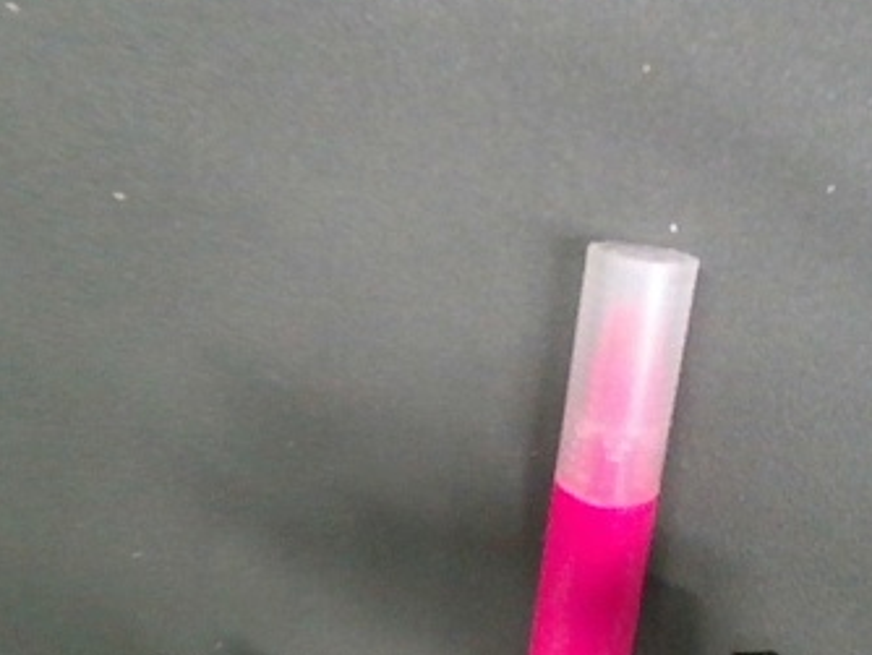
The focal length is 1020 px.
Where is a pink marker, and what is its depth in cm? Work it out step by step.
Pixel: (635, 290)
Opposite edges: (537, 599), (635, 615)
Size in the image = √((635 - 537)² + (615 - 599)²) = 99 px
True size ≈ 1.4 cm
Distance = focal length × true size / size in the image = 1020 × 1.4 / 99 = 14.4 cm
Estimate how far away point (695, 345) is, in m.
0.142
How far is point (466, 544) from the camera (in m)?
0.152
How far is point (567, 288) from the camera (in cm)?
14.2
